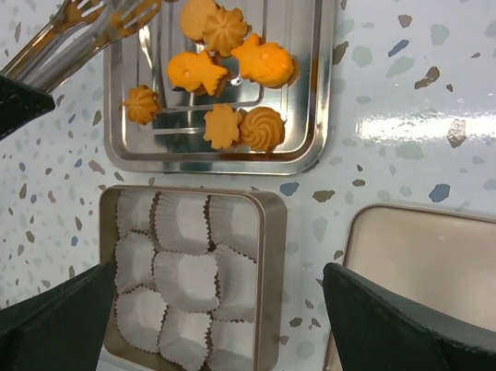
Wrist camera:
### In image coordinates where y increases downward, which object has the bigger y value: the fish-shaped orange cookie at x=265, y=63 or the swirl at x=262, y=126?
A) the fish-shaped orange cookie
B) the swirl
B)

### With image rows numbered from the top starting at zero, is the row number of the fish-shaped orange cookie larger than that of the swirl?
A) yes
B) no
B)

